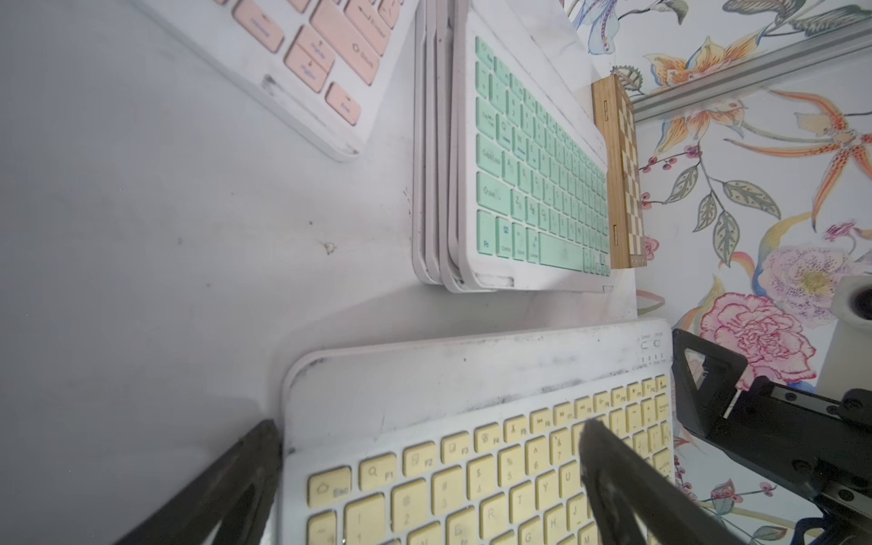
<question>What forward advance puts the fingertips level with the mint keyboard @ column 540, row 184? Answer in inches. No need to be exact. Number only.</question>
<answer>5</answer>
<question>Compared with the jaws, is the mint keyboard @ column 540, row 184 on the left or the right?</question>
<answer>right</answer>
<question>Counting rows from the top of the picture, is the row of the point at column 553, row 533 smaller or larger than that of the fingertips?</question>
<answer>larger</answer>
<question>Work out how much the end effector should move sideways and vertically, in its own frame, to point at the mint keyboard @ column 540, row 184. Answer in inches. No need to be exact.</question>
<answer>right: 3 and up: 2</answer>
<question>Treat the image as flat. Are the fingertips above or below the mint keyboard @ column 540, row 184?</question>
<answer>below</answer>
